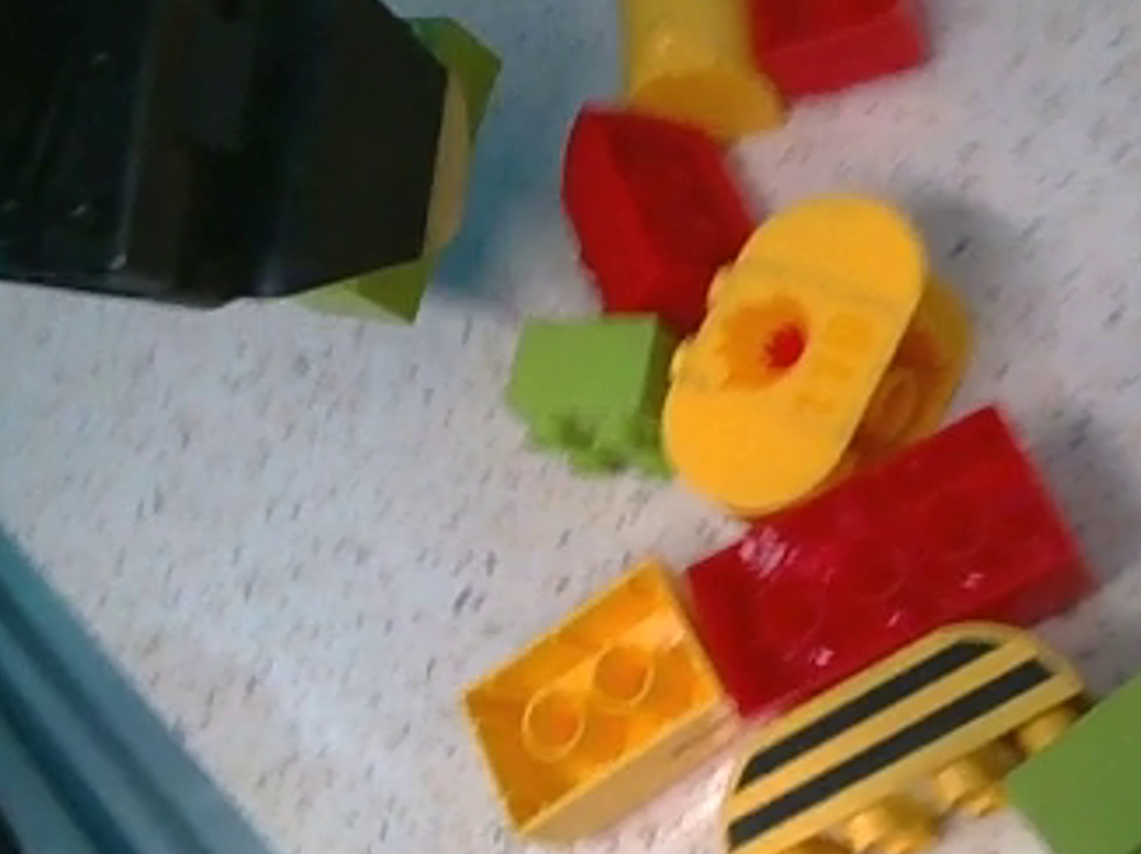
[request] Estimate depth: the yellow brick at [596, 694]. Answer in inches. Reply in plain English.
[reply] The range from the camera to the yellow brick at [596, 694] is 9.9 inches.
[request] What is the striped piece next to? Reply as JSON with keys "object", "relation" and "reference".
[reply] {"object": "yellow piece with black stripes", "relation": "next to", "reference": "large red brick"}
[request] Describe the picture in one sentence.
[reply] Red, yellow and green toy building bricks lie scattered on a speckled white surface, with a black gripper at the upper left and a blue edge at the lower left.
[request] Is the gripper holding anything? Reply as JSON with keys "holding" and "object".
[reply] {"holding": true, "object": "green block"}
